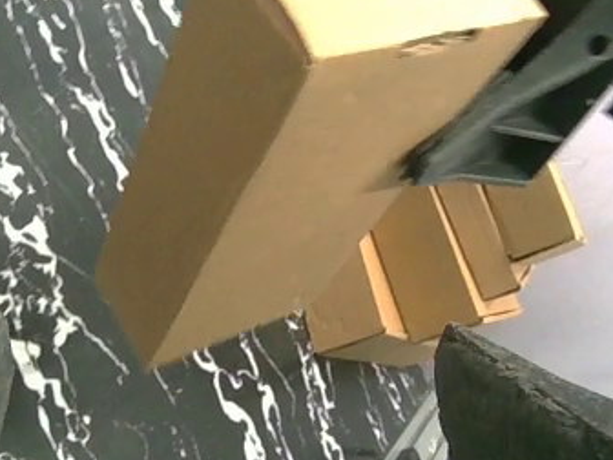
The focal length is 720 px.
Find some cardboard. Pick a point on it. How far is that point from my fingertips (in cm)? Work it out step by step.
Where the fingertips would meet: at (218, 340), depth ~ 14.9 cm
Cardboard: at (535, 216), depth ~ 56.2 cm
Forward = object depth - fingertip depth = 56.2 - 14.9 = 41.3 cm
Right of the fingertips ~ 24.4 cm
Down from the fingertips ~ -4.5 cm
Straight-line distance = sqrt(forward**2 + right**2 + down**2) = sqrt(41.3**2 + 24.4**2 + (-4.5)**2) = 48.2 cm
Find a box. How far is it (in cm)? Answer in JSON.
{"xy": [343, 30], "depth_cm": 17.2}
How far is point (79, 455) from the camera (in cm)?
33.5
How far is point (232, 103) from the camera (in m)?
0.19
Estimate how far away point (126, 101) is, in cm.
48.6
